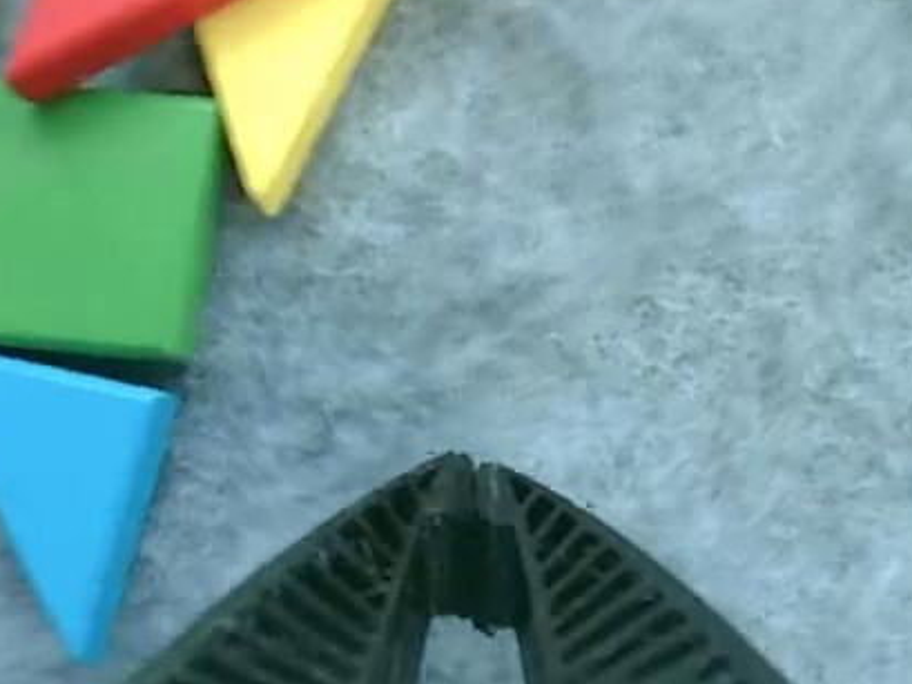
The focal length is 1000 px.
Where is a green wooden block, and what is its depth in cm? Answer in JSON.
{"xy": [72, 232], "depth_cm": 13.0}
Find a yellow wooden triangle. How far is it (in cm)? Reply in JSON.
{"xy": [284, 47], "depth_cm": 13.3}
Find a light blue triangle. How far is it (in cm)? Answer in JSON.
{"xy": [61, 444], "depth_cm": 12.8}
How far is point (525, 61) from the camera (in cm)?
14.4
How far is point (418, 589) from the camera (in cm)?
10.8
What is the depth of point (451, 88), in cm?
14.3
